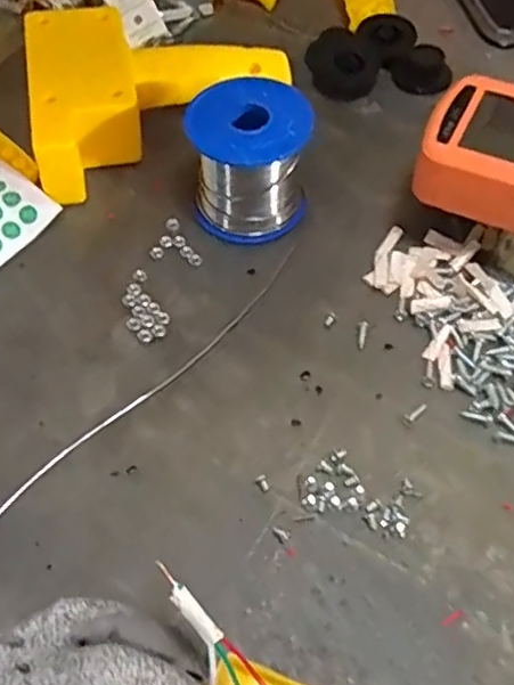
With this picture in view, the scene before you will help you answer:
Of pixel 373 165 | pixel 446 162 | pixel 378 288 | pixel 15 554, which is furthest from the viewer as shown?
pixel 373 165

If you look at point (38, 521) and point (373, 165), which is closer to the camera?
point (38, 521)

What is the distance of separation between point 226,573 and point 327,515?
50 millimetres

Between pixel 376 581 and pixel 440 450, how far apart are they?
6.6 centimetres

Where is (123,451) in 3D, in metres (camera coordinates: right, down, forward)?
(-0.061, 0.050, 0.300)

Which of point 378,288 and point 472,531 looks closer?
point 472,531

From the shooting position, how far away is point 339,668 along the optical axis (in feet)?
0.85

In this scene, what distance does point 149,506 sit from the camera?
0.29 meters

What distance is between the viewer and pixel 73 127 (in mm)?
356

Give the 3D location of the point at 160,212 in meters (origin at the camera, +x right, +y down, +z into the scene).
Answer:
(-0.055, -0.073, 0.371)

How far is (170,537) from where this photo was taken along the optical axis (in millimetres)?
282

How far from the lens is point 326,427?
308 mm

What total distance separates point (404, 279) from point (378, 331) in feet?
0.11

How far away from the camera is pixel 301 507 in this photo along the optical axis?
0.943 feet

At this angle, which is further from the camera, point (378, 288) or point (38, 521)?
point (378, 288)

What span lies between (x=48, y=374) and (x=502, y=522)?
0.22m

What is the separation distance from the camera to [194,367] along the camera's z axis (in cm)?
32.3

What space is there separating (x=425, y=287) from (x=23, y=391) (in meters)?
0.21

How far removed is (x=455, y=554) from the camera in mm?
281

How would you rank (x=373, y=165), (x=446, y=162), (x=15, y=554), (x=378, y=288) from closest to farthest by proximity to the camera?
(x=15, y=554), (x=446, y=162), (x=378, y=288), (x=373, y=165)

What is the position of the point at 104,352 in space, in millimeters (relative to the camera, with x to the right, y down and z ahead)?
(-76, 5, 326)

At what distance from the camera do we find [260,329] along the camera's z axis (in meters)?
0.34

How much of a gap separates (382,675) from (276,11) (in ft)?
1.40
